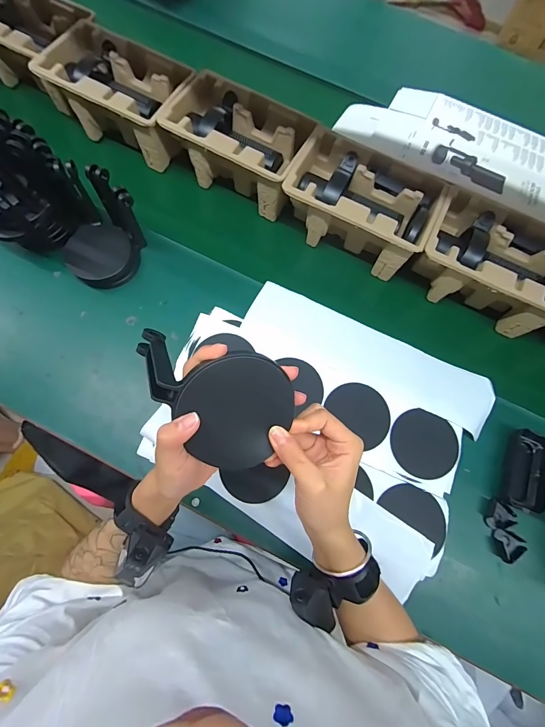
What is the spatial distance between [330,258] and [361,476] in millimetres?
373

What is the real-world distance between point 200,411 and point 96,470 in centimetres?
49.5

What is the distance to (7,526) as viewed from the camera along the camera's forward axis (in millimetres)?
911

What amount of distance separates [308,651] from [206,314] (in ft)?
1.37

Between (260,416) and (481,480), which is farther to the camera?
(481,480)

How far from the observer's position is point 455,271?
504mm

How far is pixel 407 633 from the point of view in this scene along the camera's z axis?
1.169 feet

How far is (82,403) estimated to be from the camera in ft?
1.64

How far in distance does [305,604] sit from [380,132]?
2.209 ft

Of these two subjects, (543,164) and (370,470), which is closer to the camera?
(370,470)

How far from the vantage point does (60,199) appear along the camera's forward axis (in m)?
0.52

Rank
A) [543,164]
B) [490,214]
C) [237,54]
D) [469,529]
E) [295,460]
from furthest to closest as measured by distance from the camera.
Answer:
[237,54], [543,164], [490,214], [469,529], [295,460]

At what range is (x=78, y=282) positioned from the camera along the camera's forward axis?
1.787ft

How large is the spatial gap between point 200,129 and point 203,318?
0.30 m

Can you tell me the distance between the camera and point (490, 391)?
0.53 m

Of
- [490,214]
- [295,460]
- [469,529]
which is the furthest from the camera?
[490,214]

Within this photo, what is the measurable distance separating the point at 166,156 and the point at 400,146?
40.9 cm

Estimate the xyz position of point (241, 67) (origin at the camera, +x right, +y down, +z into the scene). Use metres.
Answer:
(-0.085, -0.810, 0.948)

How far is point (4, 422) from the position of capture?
105.4 centimetres

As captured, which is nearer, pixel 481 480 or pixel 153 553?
pixel 153 553

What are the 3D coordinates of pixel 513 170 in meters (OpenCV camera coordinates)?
(0.401, -0.321, 0.575)

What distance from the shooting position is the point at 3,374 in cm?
50.1

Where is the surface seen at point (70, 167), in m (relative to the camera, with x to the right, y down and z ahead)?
(-0.269, -0.261, 0.459)
